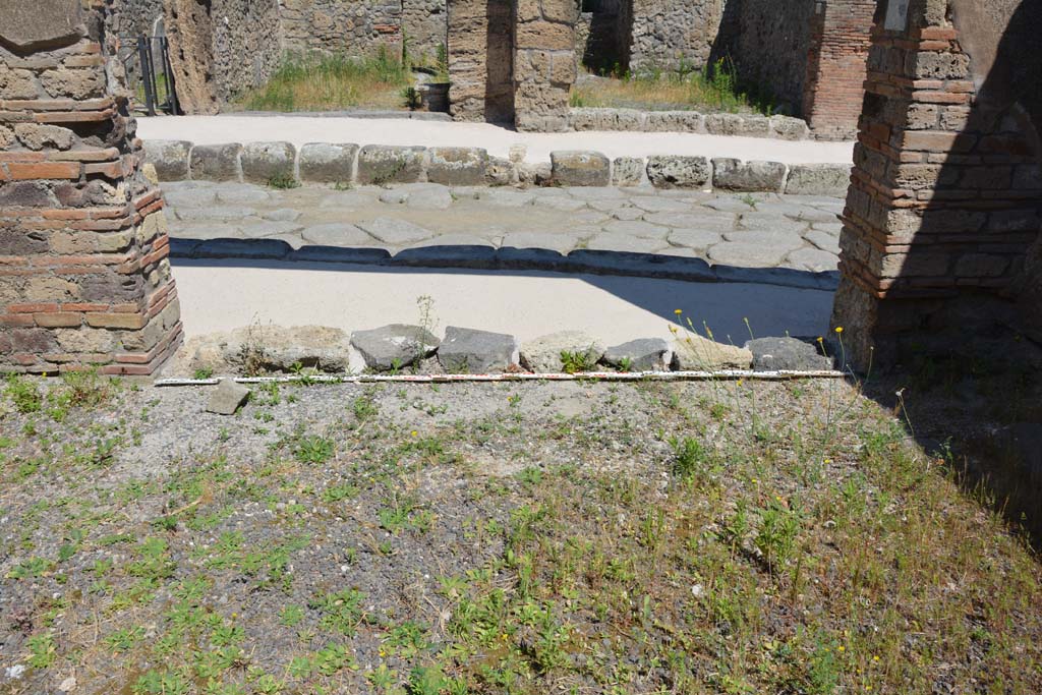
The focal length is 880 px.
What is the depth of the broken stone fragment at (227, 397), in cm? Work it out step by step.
Endpoints: (208, 396), (248, 396)
Real size ≈ 18.6 cm
Apparent size = 248 - 208 = 40 px
Depth = focal length · real size / apparent size = 880 · 18.6 / 40 = 409.2 cm
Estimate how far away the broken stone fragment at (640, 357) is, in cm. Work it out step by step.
Endpoints: (602, 356), (671, 354)
Real size ≈ 35.9 cm
Apparent size = √((671 - 602)² + (356 - 354)²) = 69 px
Depth = focal length · real size / apparent size = 880 · 35.9 / 69 = 457.9 cm
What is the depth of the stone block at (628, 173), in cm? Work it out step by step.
Endpoints: (611, 171), (645, 171)
Real size ≈ 34.3 cm
Apparent size = 645 - 611 = 34 px
Depth = focal length · real size / apparent size = 880 · 34.3 / 34 = 887.8 cm
